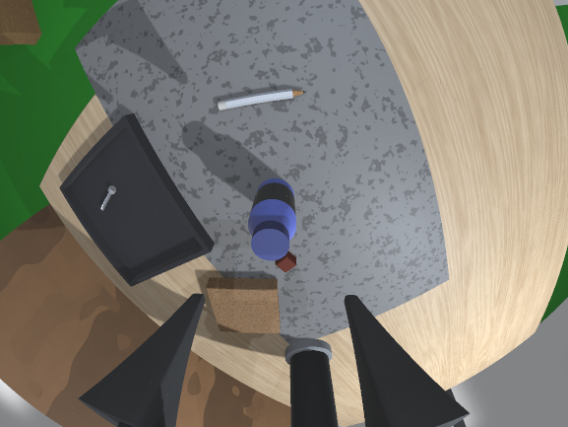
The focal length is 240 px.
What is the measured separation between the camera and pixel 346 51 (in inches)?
7.93

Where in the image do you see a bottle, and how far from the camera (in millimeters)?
(273,219), 192 millimeters

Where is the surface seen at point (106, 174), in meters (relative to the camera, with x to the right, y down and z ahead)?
(-0.234, -0.052, 0.256)

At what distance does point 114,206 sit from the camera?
0.909ft

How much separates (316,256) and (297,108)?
185 millimetres

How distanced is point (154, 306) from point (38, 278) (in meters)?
0.290

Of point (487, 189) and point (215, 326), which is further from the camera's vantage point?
point (215, 326)

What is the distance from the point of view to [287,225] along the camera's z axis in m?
0.198

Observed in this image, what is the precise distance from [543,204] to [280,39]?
1.760 ft

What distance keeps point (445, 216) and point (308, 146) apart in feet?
0.707

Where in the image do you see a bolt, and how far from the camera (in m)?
(108, 196), 0.262 m

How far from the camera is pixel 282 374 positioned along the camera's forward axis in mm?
466

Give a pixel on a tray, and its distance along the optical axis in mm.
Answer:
(135, 206), 277 mm

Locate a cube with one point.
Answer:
[286,262]

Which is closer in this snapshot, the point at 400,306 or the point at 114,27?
the point at 114,27

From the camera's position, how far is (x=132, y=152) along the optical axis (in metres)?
0.245

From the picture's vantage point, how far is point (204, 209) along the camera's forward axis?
282mm

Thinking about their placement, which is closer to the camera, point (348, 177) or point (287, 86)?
point (287, 86)

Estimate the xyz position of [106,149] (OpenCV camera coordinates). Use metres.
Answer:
(-0.225, -0.081, 0.242)

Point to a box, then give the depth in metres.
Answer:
(245, 304), 0.321 metres

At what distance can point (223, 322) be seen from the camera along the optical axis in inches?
13.47

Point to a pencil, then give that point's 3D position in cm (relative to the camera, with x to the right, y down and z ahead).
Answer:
[259,98], at (-2.5, -11.3, 21.8)

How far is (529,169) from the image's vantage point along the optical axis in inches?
9.61
